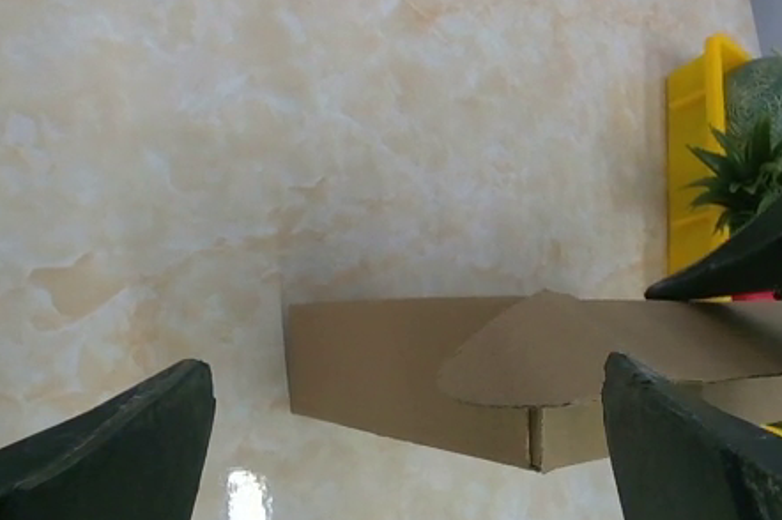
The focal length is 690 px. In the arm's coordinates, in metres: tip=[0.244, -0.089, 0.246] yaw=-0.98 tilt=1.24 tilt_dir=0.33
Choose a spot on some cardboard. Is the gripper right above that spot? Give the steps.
Cardboard: pixel (487, 377)
Going straight down, the gripper lands at: (125, 434)
Offset right in the image ≈ 0.061 m
Offset up in the image ≈ 0.010 m
Image right, in the arm's axes = (cos(yaw), sin(yaw)) = (cos(-0.98), sin(-0.98)) = (0.557, -0.830)
Image up, in the arm's axes = (-sin(yaw), cos(yaw)) = (0.830, 0.557)
Move = offset right × image right + offset up × image up = 0.061 × (0.557, -0.830) + 0.010 × (0.830, 0.557) = (0.042, -0.045) m
Target = tip + move = (0.244, -0.089) + (0.042, -0.045) = (0.286, -0.134) m
Distance to move = √(0.042² + (-0.045)²) = 0.062 m
Lined up (within 0.02 m)? 0.062 ≥ 0.02, so no
